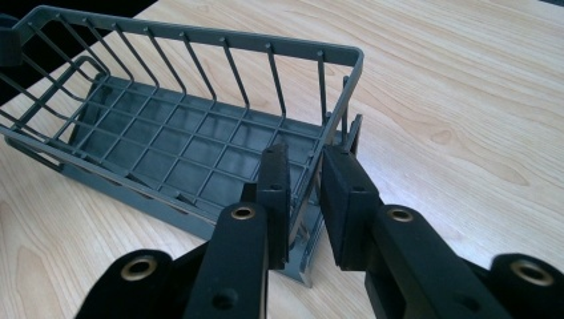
How far is the point at (88,218) from me, looking through this camera? Answer: Approx. 230 mm
Which of the point at (377,293) and the point at (305,63) is the camera farther from? Answer: The point at (305,63)
Quick sanity check: the point at (168,130) more than 400 mm out from the camera? Answer: No
From where this photo was taken, how far away is the point at (422,133)? Answer: Approx. 213 mm
